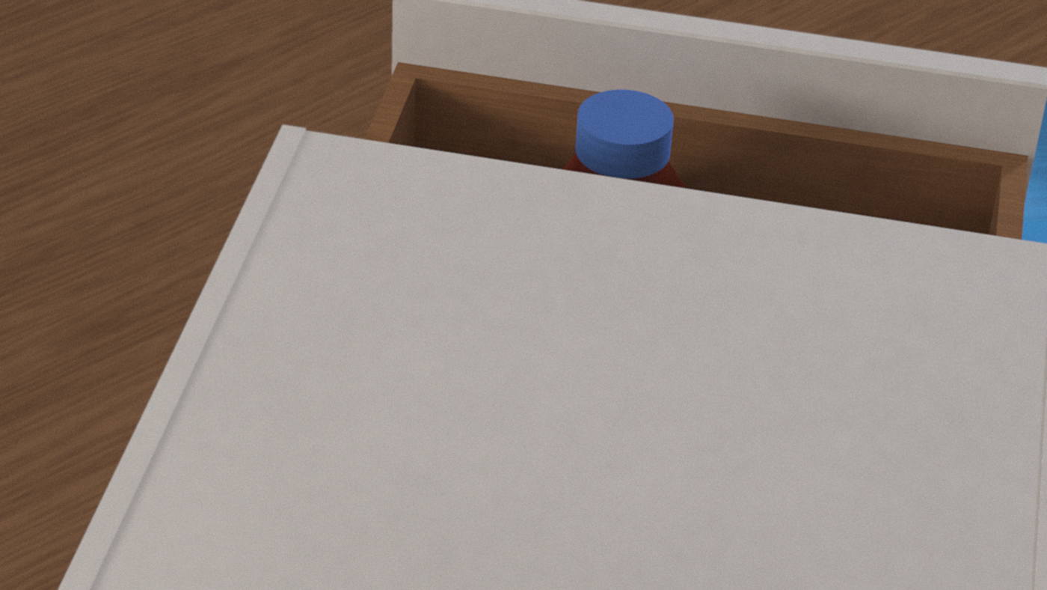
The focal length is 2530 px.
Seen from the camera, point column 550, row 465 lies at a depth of 0.647 m.
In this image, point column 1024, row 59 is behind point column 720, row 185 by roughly 2.126 m.
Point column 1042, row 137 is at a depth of 1.278 m.
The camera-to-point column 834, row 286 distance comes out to 0.710 m.
